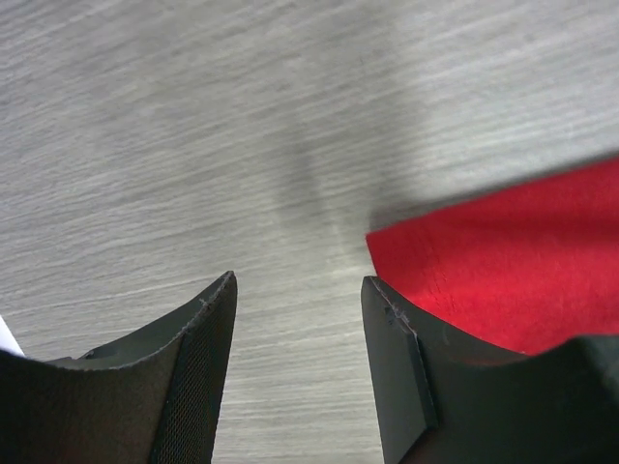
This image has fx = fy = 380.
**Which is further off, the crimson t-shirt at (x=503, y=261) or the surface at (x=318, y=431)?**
Comparing how far the crimson t-shirt at (x=503, y=261) and the surface at (x=318, y=431) are from the camera, the farther is the surface at (x=318, y=431).

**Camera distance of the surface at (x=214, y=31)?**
The surface at (x=214, y=31) has a depth from the camera of 6.3 inches.

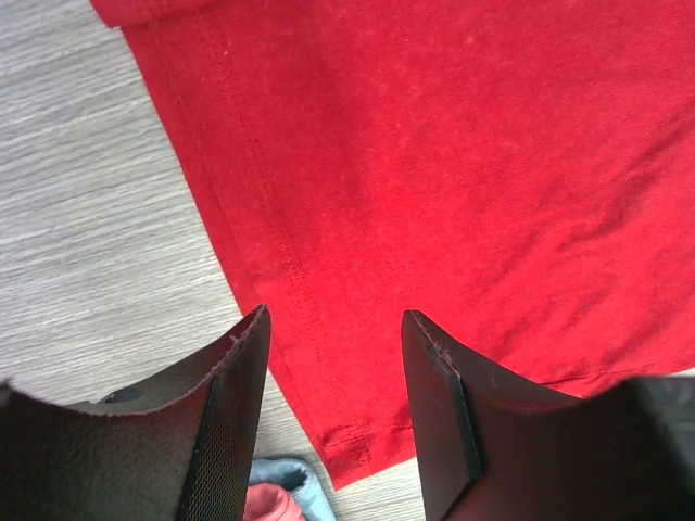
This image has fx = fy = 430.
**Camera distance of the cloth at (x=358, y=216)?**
The cloth at (x=358, y=216) has a depth from the camera of 7.7 inches.

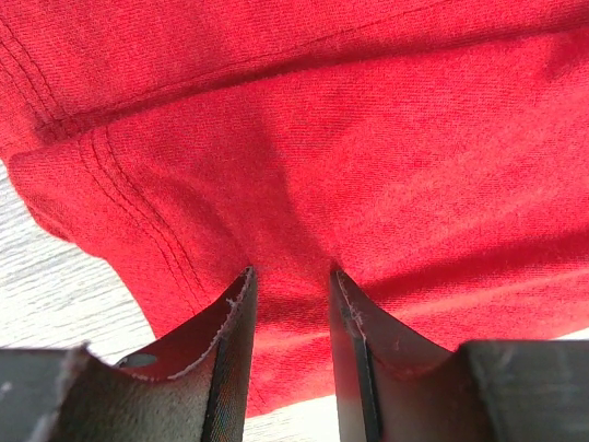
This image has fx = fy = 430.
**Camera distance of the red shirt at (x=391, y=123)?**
The red shirt at (x=391, y=123) has a depth from the camera of 4.7 inches.

